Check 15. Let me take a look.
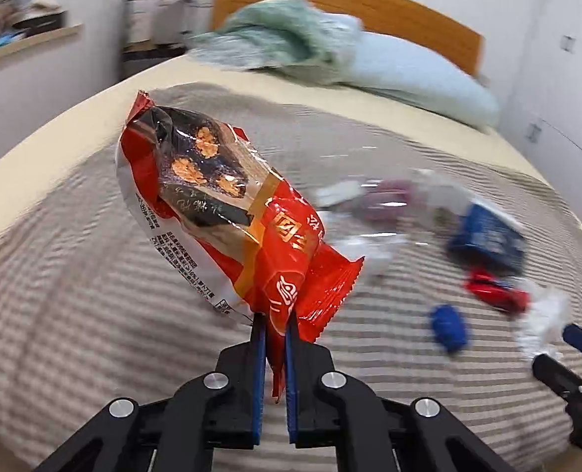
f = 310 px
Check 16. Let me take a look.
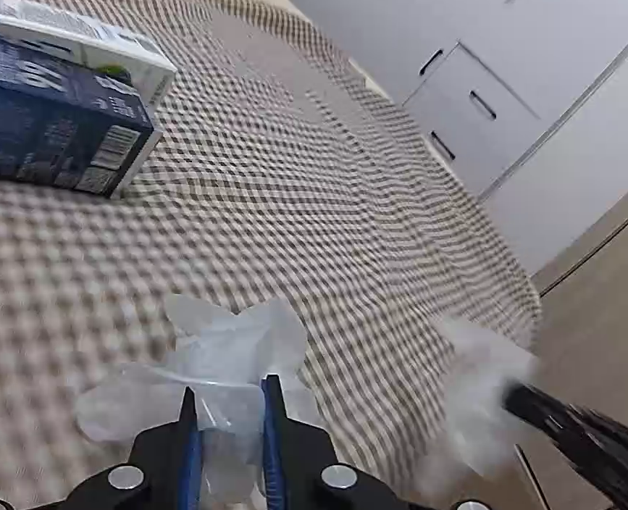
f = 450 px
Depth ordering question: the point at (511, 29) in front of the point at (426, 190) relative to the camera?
No
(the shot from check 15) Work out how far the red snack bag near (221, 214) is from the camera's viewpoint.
~0.103 metres
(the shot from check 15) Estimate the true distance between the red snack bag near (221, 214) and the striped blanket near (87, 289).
~0.185 metres
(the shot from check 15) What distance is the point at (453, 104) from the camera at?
~1.142 metres
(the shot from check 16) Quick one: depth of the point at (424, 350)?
~0.358 metres
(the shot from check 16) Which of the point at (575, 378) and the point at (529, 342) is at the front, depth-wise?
The point at (529, 342)
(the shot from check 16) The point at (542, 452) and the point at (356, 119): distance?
~1.257 metres
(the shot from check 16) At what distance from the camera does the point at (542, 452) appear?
~1.266 metres
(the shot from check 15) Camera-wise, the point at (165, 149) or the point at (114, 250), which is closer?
The point at (165, 149)
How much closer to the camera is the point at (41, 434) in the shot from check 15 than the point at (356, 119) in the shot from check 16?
0.573 metres
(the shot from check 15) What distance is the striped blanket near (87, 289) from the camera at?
~0.209 metres
